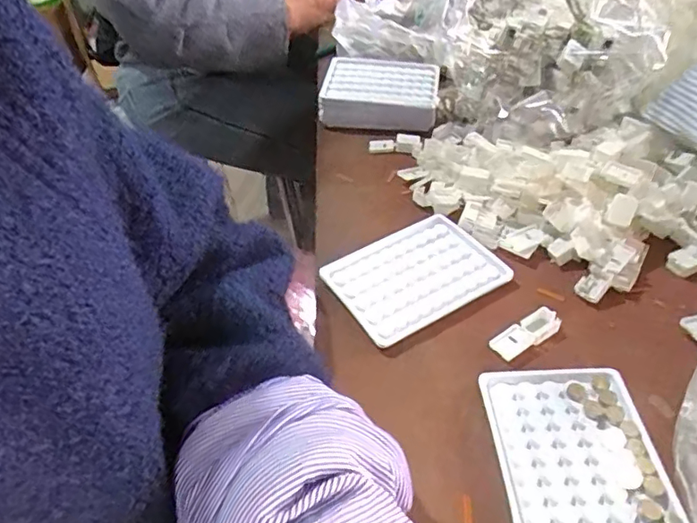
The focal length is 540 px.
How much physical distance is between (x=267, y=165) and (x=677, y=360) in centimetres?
80.3

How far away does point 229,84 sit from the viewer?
95.1 cm

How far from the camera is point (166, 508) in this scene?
26.4 centimetres

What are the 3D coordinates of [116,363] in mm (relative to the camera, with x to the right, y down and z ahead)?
(-100, 44, 232)

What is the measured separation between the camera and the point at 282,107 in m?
0.953

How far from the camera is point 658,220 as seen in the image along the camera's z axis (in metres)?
0.448

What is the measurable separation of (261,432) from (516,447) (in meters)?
0.167

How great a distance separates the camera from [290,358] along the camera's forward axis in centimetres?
30.1

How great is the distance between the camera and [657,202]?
1.449 ft

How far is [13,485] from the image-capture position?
205mm

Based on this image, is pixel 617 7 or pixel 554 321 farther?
pixel 617 7

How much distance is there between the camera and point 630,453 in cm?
32.1

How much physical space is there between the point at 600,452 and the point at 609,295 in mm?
143

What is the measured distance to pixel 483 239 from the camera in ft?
1.544

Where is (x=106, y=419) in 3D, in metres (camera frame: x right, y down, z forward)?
(-0.103, 0.067, 0.228)

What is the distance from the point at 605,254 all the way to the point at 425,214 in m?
0.157

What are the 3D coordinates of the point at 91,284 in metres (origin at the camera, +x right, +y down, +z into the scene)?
(-0.108, 0.010, 0.225)

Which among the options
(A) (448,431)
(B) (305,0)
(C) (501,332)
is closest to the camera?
(A) (448,431)

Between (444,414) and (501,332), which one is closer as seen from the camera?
(444,414)

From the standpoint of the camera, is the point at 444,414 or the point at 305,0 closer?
the point at 444,414

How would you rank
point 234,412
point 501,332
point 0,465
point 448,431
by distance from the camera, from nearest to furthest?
point 0,465 → point 234,412 → point 448,431 → point 501,332

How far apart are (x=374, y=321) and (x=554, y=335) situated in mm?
134

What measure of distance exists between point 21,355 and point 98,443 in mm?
52
